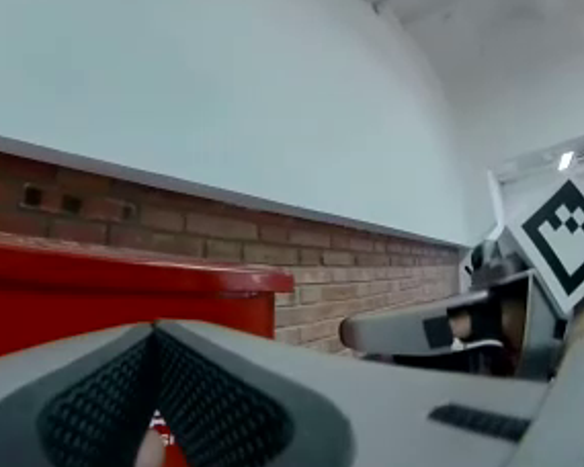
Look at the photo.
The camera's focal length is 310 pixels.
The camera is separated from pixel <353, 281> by one hundred twenty-seven centimetres.
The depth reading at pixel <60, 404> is five centimetres.
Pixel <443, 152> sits two hundred thirty-three centimetres from the camera.
